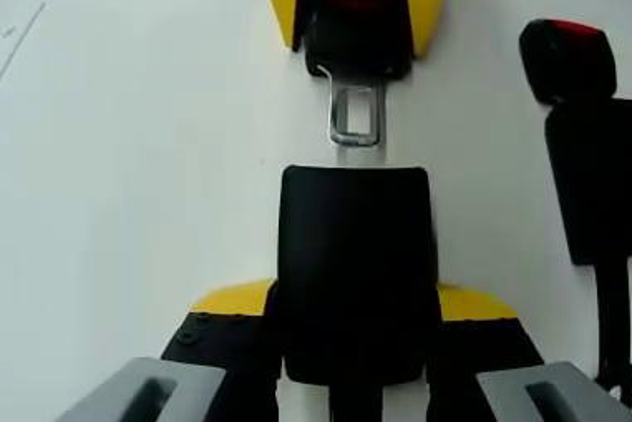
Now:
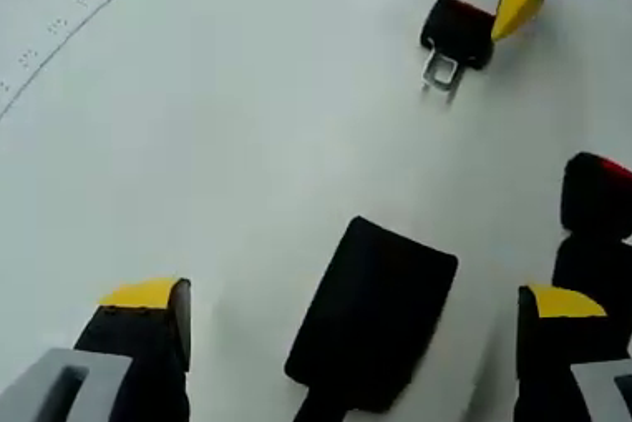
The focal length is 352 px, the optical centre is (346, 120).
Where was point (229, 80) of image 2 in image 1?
[137, 79]
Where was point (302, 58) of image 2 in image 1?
[204, 30]
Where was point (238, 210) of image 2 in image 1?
[181, 207]
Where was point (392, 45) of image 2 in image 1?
out of view
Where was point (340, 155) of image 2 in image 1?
[269, 109]
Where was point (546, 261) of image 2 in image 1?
[536, 146]
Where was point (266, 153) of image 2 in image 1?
[192, 137]
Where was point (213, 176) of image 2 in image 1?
[146, 182]
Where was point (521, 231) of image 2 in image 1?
[496, 123]
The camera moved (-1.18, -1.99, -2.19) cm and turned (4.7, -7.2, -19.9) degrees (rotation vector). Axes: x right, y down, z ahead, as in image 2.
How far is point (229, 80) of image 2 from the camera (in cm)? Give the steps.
Same point in image 1: (137, 79)
Lens distortion: too large to triangulate
Depth ≈ 22.1 cm
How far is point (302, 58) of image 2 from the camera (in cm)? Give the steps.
Same point in image 1: (204, 30)
Lens distortion: too large to triangulate
Depth ≈ 23.6 cm
